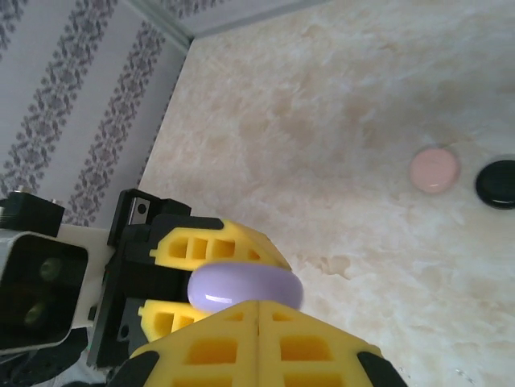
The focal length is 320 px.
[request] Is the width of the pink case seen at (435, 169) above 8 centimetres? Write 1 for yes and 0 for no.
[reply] 0
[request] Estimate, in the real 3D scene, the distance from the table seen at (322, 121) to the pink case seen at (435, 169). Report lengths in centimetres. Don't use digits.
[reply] eighteen centimetres
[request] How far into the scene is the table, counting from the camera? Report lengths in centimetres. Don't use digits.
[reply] forty-seven centimetres
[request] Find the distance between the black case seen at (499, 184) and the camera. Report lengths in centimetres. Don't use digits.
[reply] thirty centimetres
